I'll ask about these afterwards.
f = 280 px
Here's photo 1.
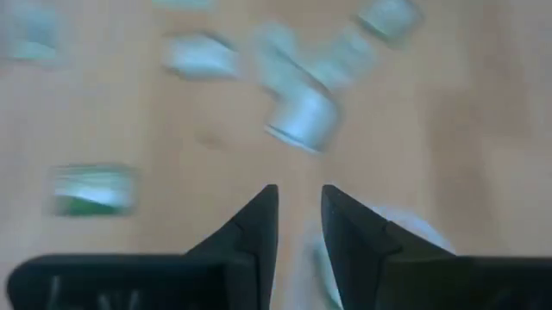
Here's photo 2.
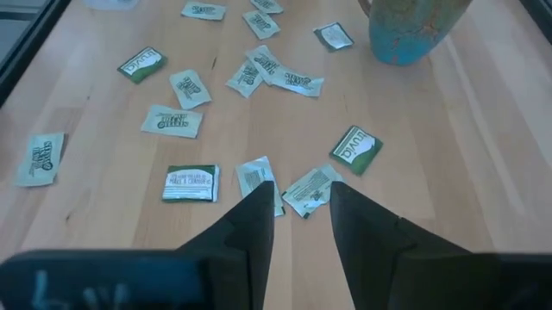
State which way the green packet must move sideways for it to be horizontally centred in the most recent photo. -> right
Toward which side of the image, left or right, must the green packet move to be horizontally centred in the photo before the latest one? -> right
